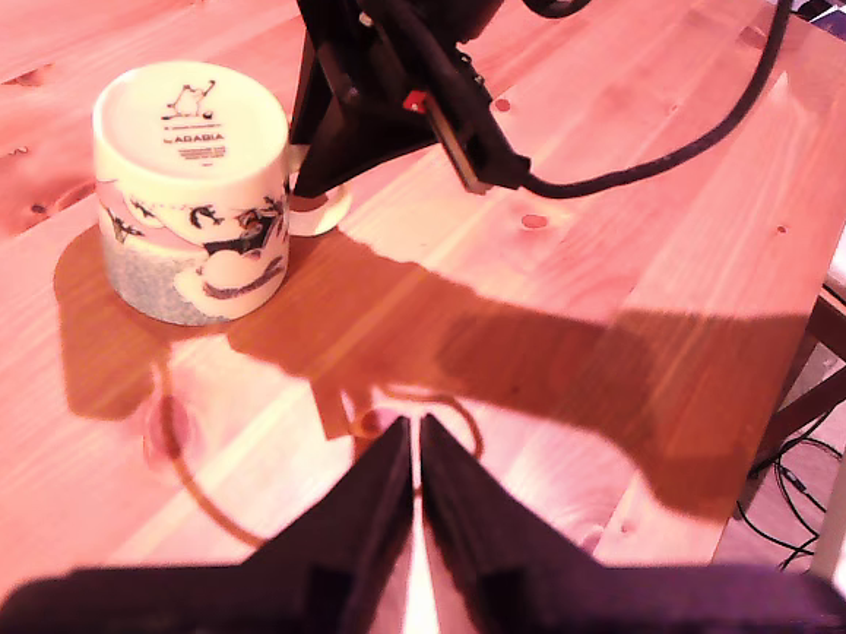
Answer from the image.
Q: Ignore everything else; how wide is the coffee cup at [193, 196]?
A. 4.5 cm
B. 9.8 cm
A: B.
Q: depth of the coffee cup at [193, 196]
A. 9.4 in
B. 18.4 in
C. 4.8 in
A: A.
